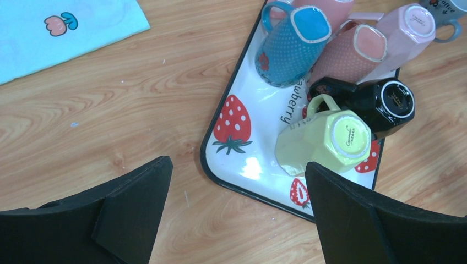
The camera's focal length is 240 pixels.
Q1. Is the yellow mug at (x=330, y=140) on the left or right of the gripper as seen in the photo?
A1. Right

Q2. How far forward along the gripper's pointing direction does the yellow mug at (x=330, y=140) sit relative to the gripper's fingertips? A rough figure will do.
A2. Approximately 76 millimetres

